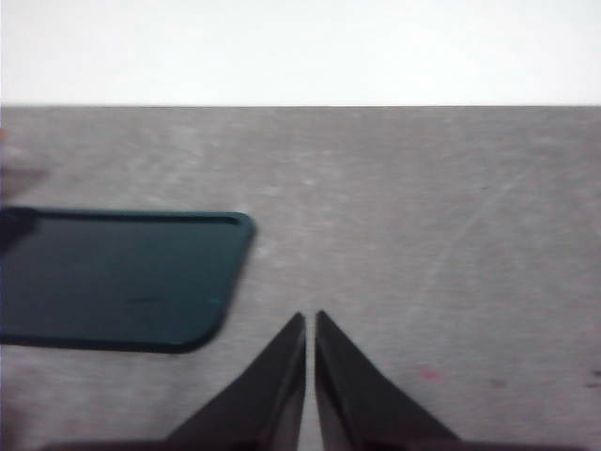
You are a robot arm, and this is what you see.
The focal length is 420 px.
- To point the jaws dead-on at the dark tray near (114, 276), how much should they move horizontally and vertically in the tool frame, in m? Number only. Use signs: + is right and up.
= (-0.153, -0.088)
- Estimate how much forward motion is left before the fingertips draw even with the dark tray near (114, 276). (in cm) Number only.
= 19.4
